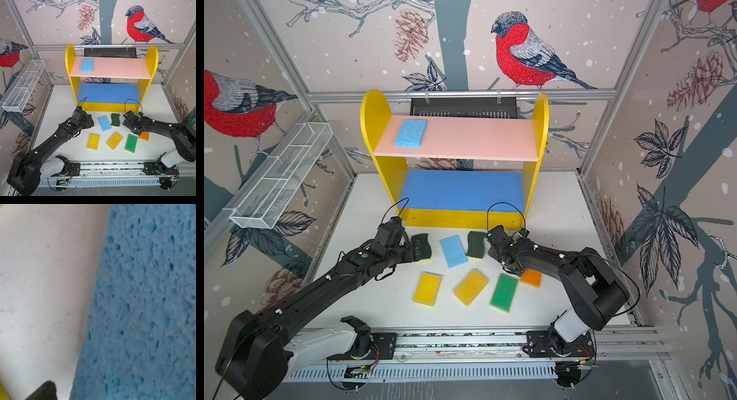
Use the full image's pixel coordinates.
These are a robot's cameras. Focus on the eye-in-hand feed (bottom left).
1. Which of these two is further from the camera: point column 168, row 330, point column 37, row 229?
point column 37, row 229
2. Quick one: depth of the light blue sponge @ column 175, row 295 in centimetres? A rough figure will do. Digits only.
8
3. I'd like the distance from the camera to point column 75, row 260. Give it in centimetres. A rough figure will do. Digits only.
12
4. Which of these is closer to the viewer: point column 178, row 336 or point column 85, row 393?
point column 178, row 336
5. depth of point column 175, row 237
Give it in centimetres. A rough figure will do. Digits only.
8
